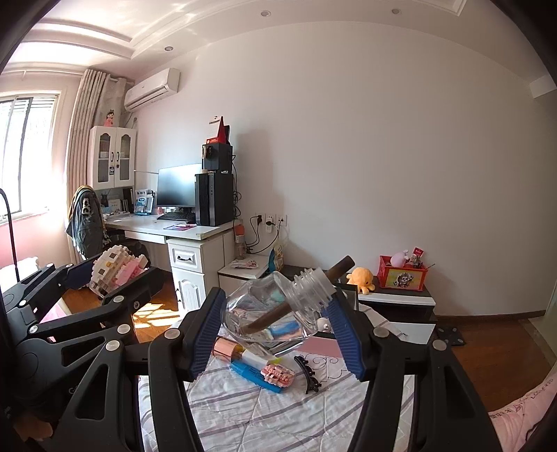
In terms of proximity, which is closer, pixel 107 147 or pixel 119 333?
pixel 119 333

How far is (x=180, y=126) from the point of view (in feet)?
5.657

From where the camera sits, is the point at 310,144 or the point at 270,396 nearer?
the point at 270,396

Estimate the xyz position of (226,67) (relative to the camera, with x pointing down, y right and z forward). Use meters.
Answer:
(-1.557, -0.441, 1.462)

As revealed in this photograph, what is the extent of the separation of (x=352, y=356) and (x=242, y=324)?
56mm

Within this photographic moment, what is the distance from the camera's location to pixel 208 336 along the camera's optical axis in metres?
0.081

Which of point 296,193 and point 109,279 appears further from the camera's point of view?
point 296,193

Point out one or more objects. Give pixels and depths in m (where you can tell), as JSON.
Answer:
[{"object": "black hair clip", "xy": [308, 374], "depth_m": 0.317}, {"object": "red box", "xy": [400, 276], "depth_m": 1.215}, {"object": "brown stick", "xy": [343, 266], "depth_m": 0.114}, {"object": "clear glass bottle", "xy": [272, 313]}]

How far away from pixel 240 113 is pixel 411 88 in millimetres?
1400

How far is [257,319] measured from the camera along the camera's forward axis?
0.099m

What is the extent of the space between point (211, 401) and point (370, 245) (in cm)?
143.9

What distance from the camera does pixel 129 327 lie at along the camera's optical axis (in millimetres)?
75

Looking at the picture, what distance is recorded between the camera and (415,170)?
4.029ft

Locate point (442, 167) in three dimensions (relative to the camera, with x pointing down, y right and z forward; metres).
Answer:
(-0.514, 1.228, 1.143)

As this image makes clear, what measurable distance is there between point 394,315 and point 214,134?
1701 mm

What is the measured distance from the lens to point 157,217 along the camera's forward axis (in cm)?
176.1

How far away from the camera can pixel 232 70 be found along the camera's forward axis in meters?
1.455

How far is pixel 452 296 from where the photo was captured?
1280mm
